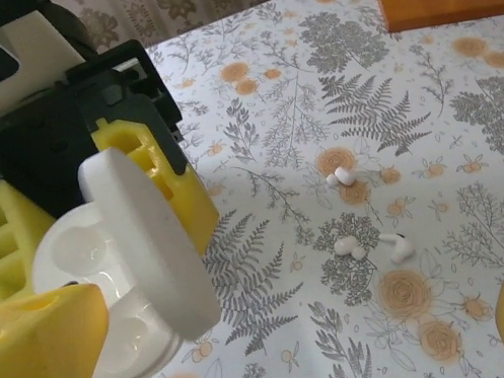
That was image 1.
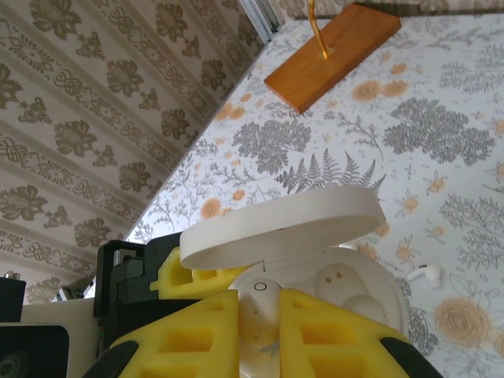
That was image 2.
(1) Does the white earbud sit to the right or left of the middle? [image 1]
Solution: right
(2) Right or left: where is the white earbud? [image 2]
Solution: right
